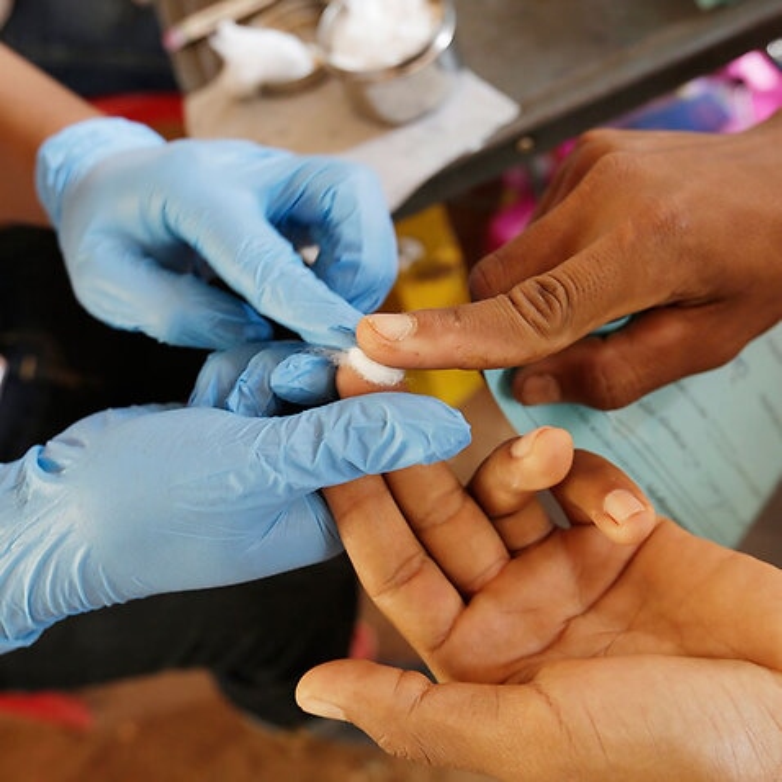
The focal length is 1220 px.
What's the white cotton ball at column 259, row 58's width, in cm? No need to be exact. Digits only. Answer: 3
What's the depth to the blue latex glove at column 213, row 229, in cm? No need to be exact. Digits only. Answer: 44
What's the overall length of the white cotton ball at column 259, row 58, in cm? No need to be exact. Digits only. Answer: 5
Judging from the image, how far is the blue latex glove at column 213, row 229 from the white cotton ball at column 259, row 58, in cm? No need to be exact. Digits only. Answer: 14
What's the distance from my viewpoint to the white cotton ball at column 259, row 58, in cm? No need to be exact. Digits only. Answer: 55
